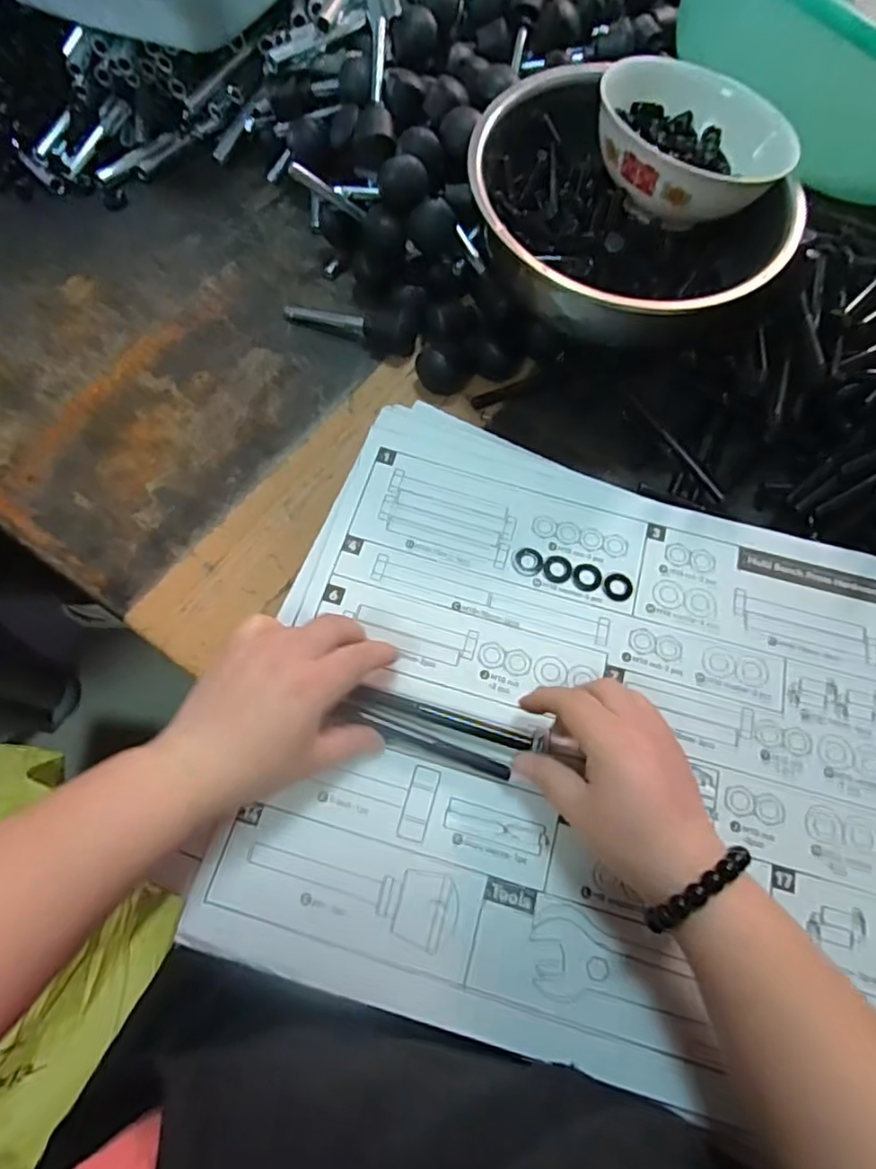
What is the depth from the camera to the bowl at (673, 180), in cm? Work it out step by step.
Opposite edges: (598, 140), (799, 140)
Actual span across the line of sight ≈ 13.3 cm
Apparent span = 799 - 598 = 201 px
Focal length ≈ 640 px
Distance from the camera = focal length × actual span / apparent span = 640 × 13.3 / 201 = 42.3 cm
